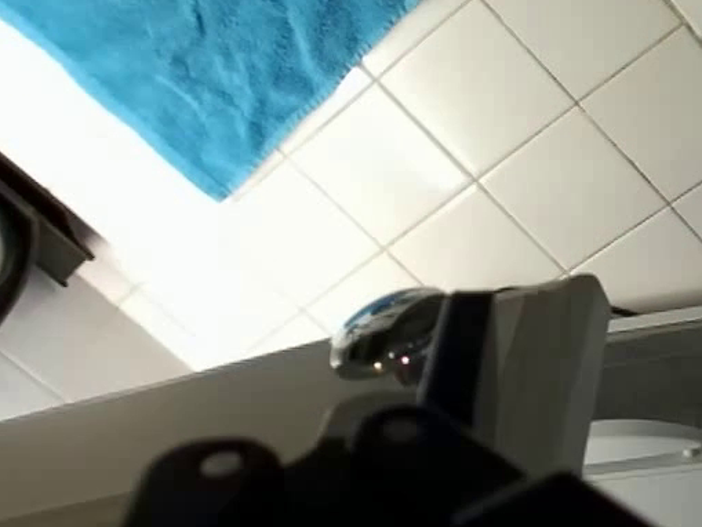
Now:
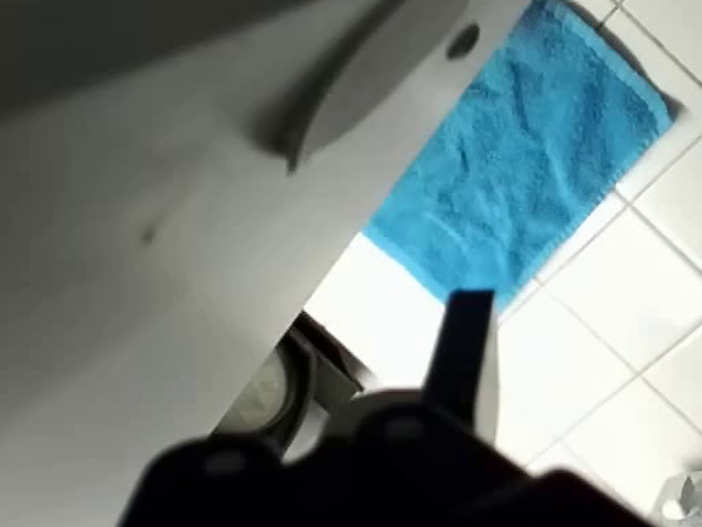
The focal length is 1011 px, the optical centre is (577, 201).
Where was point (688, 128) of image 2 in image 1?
[436, 7]
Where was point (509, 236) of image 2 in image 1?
[250, 106]
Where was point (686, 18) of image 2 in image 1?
out of view
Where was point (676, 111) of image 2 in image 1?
out of view
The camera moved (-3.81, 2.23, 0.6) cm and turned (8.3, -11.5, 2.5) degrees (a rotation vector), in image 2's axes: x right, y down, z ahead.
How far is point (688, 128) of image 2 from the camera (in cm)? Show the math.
Same point in image 1: (436, 7)
Lens distortion: small
Without the rotation = (436, 7) rotated by (-8.3, 11.5, -2.5) degrees = (636, 159)
Disparity in x = 636 - 688 = -52 px
Pixels from centre = 636 - 577 = 59 px
Depth = (focal length * move right - pixels from centre * move ahead) / disparity = (1011 * (-3.81) - 59 * 0.6) / (-52) = (-3851.91 - 35.4) / (-52) = -3887.31 / (-52) = 74.8 cm
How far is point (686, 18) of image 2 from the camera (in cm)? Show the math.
Same point in image 1: out of view, so can't triangulate
Estimated depth: about 72.9 cm
